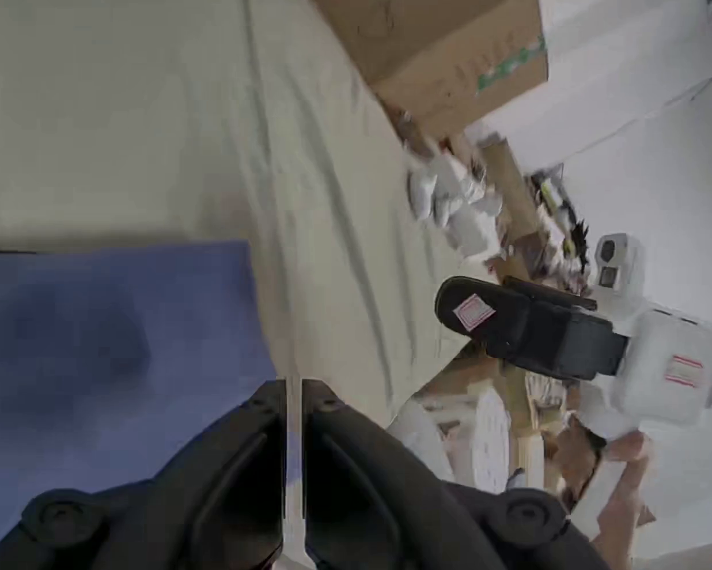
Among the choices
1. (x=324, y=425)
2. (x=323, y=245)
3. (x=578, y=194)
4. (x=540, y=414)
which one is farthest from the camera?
(x=578, y=194)

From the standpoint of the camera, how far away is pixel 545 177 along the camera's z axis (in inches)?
94.04

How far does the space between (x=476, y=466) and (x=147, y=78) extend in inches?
31.97

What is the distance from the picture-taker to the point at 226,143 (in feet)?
0.869

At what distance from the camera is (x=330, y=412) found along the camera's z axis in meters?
0.087

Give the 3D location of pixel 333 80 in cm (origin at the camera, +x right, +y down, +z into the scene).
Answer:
(-2.9, -37.8, 53.0)

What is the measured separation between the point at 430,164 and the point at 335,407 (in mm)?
828

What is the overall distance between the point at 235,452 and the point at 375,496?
0.111ft

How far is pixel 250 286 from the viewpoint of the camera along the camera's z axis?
0.780ft

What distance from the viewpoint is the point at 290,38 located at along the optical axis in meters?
0.451

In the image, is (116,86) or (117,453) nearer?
(117,453)

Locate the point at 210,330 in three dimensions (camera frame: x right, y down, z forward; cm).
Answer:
(-9.3, 3.1, 19.8)

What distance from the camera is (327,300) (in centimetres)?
31.8

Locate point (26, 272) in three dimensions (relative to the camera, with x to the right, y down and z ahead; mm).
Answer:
(-171, -1, 111)

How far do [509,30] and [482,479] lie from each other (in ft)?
3.346

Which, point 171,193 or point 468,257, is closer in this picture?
point 171,193

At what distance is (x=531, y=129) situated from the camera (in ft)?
7.044

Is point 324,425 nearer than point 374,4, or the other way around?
point 324,425

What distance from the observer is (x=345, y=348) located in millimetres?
320

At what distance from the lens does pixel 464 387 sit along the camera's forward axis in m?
1.145

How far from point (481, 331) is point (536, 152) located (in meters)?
2.752

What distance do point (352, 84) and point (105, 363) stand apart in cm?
67.6

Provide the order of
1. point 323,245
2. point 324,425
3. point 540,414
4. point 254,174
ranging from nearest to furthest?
point 324,425 → point 254,174 → point 323,245 → point 540,414
